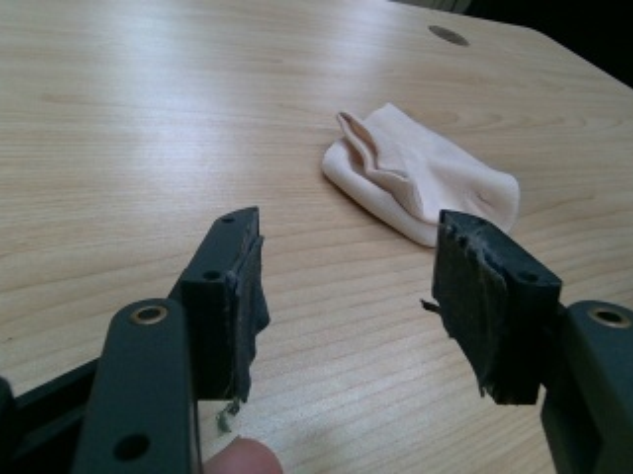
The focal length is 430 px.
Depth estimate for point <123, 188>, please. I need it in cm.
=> around 16.1 centimeters
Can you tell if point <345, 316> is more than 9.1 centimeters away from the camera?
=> yep
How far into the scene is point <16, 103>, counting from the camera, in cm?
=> around 17.7 centimeters
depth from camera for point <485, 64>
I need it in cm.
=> around 43.0 centimeters
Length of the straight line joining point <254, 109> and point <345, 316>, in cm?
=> around 13.4 centimeters
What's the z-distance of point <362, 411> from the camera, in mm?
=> around 128 millimeters
